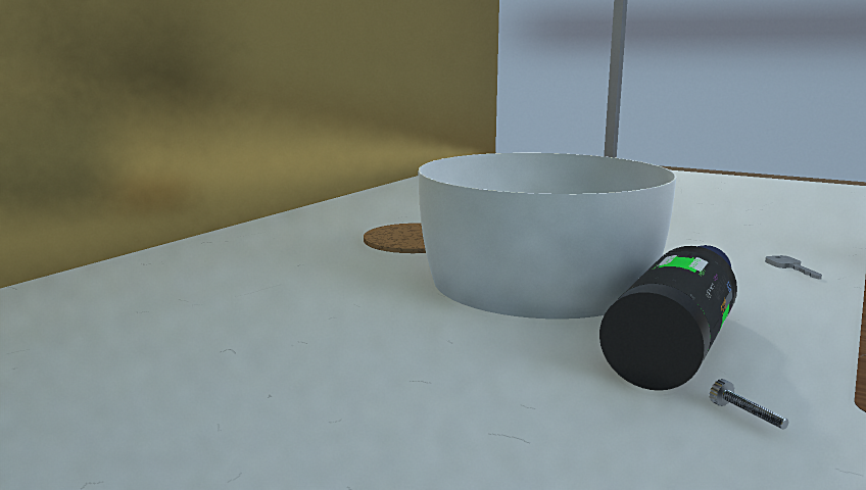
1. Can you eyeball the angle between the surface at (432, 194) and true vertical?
about 1 degree
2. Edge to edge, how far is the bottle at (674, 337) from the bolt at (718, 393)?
about 0.9 centimetres
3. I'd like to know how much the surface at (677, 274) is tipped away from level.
about 6 degrees
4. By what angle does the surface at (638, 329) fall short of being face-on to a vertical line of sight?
about 90 degrees
